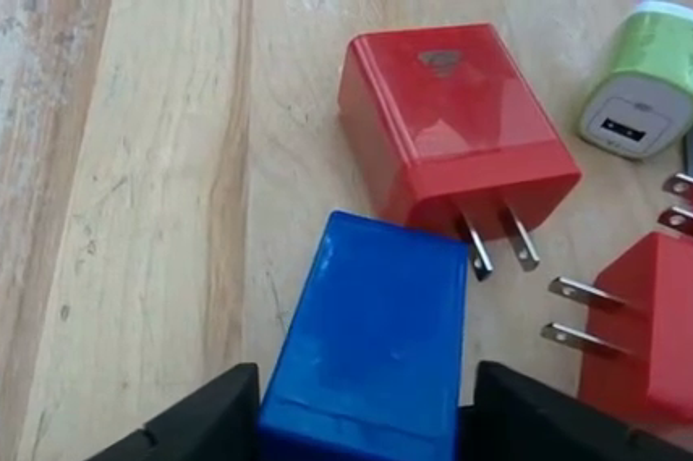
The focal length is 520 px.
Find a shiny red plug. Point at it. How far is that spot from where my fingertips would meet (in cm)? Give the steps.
Where the fingertips would meet: pixel (366, 381), depth ≈ 10.9 cm
Shiny red plug: pixel (468, 169), depth ≈ 12.2 cm
Forward = object depth - fingertip depth = 12.2 - 10.9 = 1.3 cm
Right of the fingertips ≈ 2.5 cm
Down from the fingertips ≈ -4.7 cm
Total distance = √(forward² + right² + down²) = √(1.3² + 2.5² + (-4.7)²) = 5.5 cm
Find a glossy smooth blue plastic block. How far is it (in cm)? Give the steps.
Location: (357, 418)
Edges: (287, 338), (458, 381)
Size in the image = √((458 - 287)² + (381 - 338)²) = 176 px
Actual size ≈ 3.2 cm
Depth = focal length · actual size / size in the image = 520 · 3.2 / 176 = 9.5 cm
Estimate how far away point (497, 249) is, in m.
0.14
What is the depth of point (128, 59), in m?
0.16
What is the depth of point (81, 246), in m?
0.13
